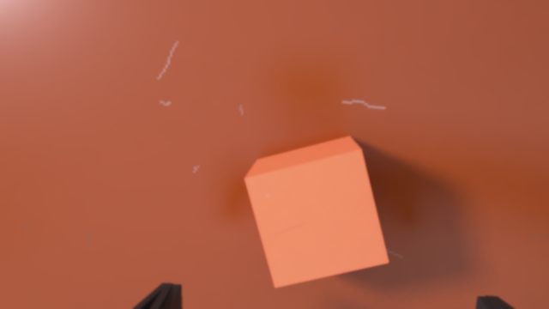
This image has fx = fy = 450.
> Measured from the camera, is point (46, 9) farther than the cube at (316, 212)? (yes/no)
yes
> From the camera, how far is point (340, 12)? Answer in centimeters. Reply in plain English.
The range from the camera to point (340, 12) is 14.8 centimeters.
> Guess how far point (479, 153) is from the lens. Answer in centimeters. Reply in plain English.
The depth of point (479, 153) is 15.1 centimeters.
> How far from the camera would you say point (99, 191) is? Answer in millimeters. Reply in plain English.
The range from the camera to point (99, 191) is 163 millimeters.
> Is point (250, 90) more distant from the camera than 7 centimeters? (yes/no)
yes
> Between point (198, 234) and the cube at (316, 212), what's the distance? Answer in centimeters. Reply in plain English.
Measured point to point, point (198, 234) and the cube at (316, 212) are 5.6 centimeters apart.
